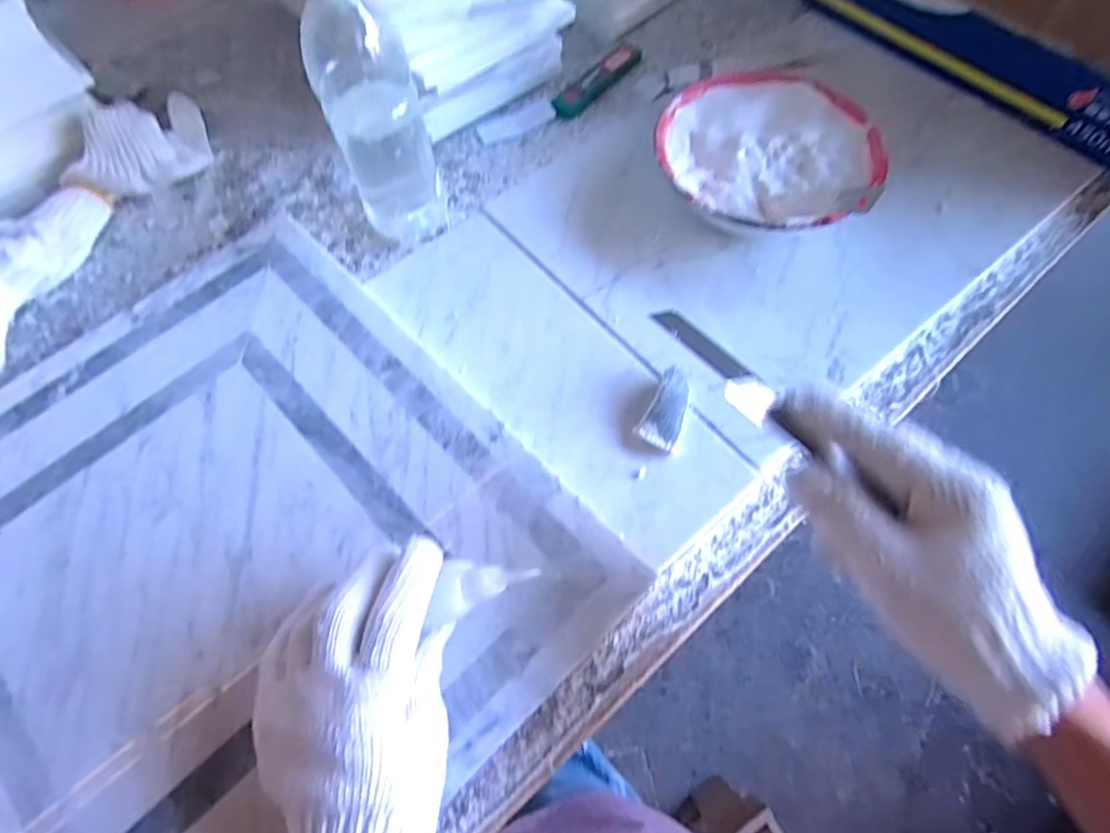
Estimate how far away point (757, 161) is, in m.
0.440
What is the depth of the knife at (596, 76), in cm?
56.9
